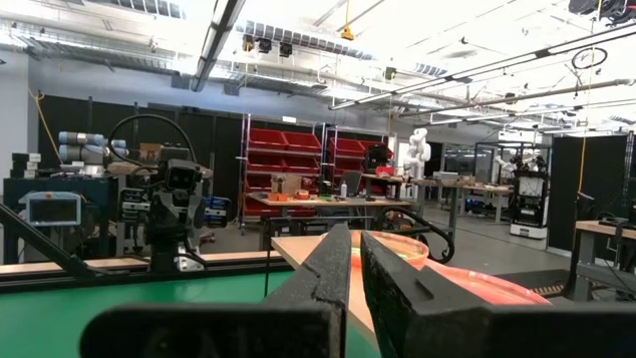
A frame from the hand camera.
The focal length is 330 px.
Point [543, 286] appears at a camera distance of 308.7 cm.
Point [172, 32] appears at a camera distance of 376.5 cm.
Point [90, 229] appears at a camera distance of 260.2 cm.
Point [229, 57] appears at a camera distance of 448.5 cm.
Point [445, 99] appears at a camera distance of 541.2 cm.
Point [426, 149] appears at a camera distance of 354.5 cm.
